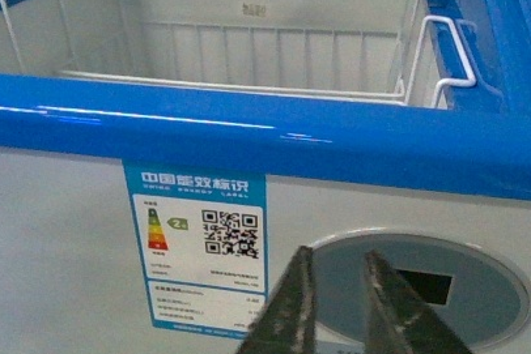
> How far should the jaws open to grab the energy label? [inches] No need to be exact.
about 3 inches
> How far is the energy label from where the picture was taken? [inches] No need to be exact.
about 10 inches
